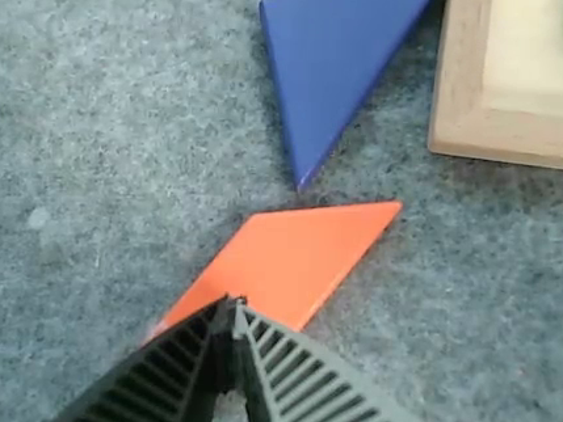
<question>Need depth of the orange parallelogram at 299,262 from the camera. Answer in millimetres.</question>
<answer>131 mm</answer>
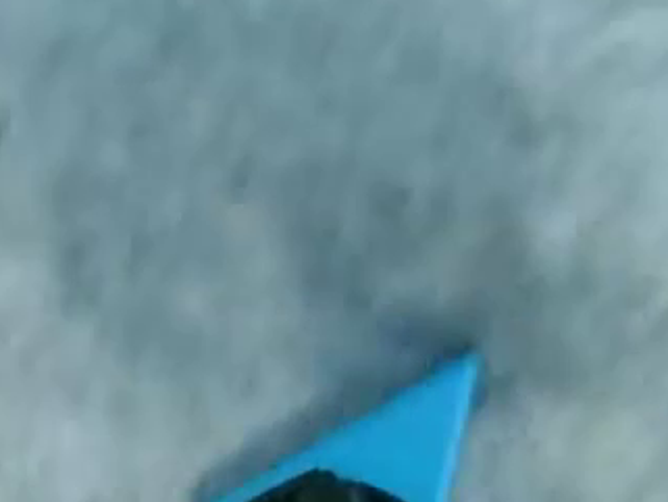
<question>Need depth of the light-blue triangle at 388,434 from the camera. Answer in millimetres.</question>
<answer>115 mm</answer>
